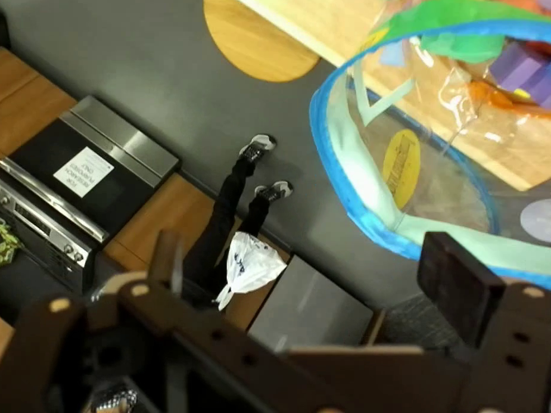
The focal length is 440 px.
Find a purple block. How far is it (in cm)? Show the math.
Position in the image: (519, 62)
Opposite edges: (503, 51), (528, 79)
Size in the image = √((528 − 503)² + (79 − 51)²) = 38 px
Real size ≈ 4.0 cm
Distance from the camera = focal length × real size / size in the image = 440 × 4.0 / 38 = 46.3 cm
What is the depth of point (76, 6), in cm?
244.4
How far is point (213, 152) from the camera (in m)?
2.65
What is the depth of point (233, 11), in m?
1.05
